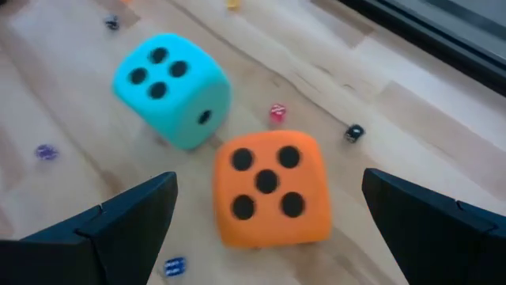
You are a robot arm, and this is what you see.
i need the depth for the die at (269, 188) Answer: The die at (269, 188) has a depth from the camera of 6.8 inches.
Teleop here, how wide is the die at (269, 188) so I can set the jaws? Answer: Width-wise, the die at (269, 188) comes in at 3.0 inches.
